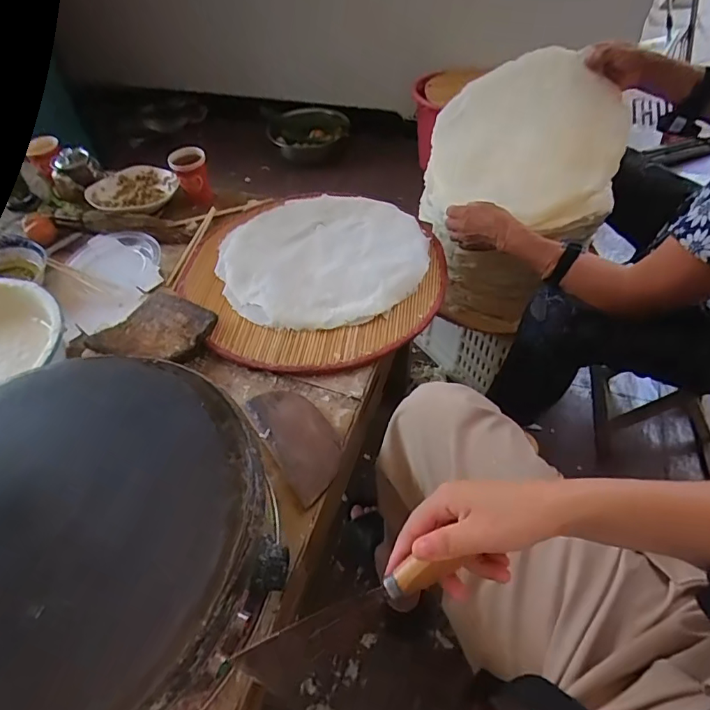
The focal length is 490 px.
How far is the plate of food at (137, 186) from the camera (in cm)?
99.6
